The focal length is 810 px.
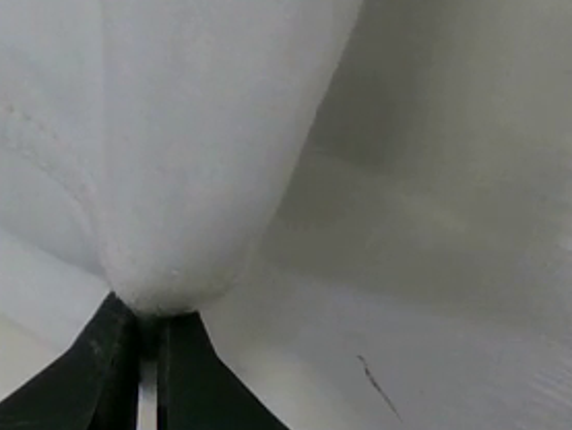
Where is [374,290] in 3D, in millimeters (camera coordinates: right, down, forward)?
(16, 14, 154)

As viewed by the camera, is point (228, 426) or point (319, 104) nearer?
point (228, 426)

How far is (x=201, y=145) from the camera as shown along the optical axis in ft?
0.444

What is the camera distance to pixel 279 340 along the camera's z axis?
0.552ft

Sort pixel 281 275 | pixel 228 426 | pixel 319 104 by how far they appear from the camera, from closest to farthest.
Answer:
pixel 228 426
pixel 319 104
pixel 281 275

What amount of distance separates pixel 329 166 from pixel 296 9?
0.099 feet

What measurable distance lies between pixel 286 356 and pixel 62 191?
57 millimetres

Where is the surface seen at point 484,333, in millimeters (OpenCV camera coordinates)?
(35, 21, 151)

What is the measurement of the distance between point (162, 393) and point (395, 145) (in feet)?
0.209

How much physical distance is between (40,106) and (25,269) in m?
0.044

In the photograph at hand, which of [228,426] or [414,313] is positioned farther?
[414,313]

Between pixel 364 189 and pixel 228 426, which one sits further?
pixel 364 189

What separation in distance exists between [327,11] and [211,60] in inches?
0.79

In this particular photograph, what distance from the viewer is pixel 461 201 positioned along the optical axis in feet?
0.456

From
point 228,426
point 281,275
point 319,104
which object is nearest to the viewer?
point 228,426

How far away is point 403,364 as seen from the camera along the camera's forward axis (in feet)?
0.529

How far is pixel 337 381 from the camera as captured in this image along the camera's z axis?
0.169m

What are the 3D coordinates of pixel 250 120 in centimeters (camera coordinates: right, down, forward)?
(-0.6, -1.5, 13.4)

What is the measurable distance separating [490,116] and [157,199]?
5.6cm

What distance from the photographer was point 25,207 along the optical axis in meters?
0.165

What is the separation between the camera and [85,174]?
150 millimetres

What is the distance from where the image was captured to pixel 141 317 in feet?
0.413

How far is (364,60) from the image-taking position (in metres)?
0.131
